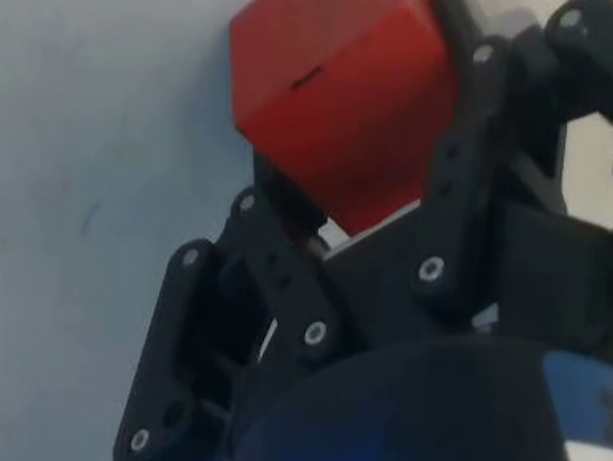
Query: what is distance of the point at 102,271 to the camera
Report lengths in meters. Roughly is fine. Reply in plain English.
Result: The camera is separated from the point at 102,271 by 0.31 m.
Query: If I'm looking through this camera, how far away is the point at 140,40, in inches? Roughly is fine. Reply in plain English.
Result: The camera is separated from the point at 140,40 by 10 in.
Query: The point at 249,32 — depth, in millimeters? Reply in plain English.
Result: Seen from the camera, the point at 249,32 lies at a depth of 254 mm.
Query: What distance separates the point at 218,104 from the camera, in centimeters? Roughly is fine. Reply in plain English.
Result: The point at 218,104 appears at a camera distance of 28 cm.
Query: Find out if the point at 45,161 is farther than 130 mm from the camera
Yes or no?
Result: Yes.
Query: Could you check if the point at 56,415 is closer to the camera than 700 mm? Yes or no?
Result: Yes.
